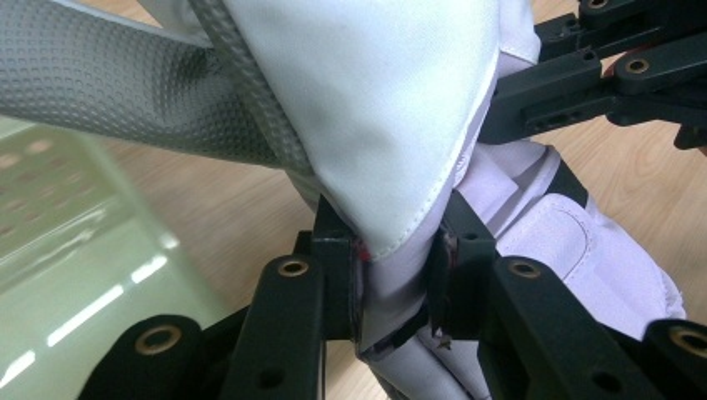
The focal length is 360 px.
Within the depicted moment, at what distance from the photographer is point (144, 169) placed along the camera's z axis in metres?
0.259

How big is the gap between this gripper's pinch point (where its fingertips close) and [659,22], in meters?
0.108

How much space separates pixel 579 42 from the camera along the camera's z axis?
119 millimetres

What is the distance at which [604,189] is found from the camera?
346mm

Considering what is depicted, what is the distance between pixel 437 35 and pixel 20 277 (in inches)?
10.65

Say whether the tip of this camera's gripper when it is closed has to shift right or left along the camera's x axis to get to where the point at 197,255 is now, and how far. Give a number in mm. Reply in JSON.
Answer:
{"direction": "left", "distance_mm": 115}

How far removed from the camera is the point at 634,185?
355 millimetres

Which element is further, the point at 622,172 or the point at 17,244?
the point at 622,172

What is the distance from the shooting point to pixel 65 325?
21.1 cm

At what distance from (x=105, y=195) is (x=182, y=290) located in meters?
0.084

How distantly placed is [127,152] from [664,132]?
0.529 metres

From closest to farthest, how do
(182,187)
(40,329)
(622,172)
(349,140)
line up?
(349,140) < (40,329) < (182,187) < (622,172)

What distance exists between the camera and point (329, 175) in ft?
0.246

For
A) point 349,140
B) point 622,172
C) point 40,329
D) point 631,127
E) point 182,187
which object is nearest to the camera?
point 349,140

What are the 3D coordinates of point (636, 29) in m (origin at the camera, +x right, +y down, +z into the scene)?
(0.093, -0.056, 0.117)

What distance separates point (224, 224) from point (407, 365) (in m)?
0.196

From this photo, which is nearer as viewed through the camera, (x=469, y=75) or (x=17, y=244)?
(x=469, y=75)

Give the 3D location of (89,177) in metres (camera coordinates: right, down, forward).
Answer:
(-0.162, -0.013, 0.221)

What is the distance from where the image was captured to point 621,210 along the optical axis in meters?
0.340

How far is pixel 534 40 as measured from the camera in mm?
113

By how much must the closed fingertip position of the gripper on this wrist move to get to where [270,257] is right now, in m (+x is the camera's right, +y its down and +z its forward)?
(-0.068, 0.034, 0.142)

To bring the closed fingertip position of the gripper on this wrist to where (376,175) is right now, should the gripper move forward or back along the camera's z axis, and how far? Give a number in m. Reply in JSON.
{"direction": "back", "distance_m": 0.040}

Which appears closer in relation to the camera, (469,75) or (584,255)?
(469,75)

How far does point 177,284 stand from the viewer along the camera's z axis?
234 mm

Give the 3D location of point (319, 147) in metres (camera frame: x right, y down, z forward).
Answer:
(-0.007, -0.010, 0.073)

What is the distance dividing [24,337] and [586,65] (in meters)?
0.296
